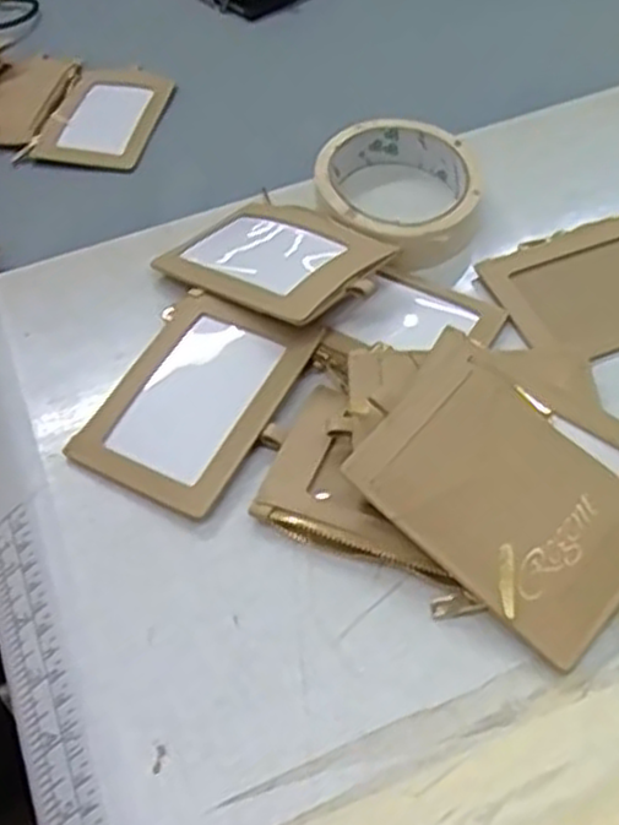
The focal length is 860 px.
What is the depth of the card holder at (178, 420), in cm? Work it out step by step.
Endpoints: (252, 311), (132, 490)
Actual size ≈ 9.8 cm
Size in pixels = √((252 - 132)² + (490 - 311)²) = 216 px
Distance from the camera = focal length · actual size / size in pixels = 860 · 9.8 / 216 = 39.0 cm
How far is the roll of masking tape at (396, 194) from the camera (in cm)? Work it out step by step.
Endpoints: (315, 192), (480, 192)
Actual size ≈ 9.1 cm
Size in pixels = 480 - 315 = 165 px
Distance from the camera = focal length · actual size / size in pixels = 860 · 9.1 / 165 = 47.4 cm
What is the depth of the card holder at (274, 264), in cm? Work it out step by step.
Endpoints: (153, 267), (395, 248)
Actual size ≈ 12.2 cm
Size in pixels = √((395 - 153)² + (267 - 248)²) = 243 px
Distance from the camera = focal length · actual size / size in pixels = 860 · 12.2 / 243 = 43.2 cm
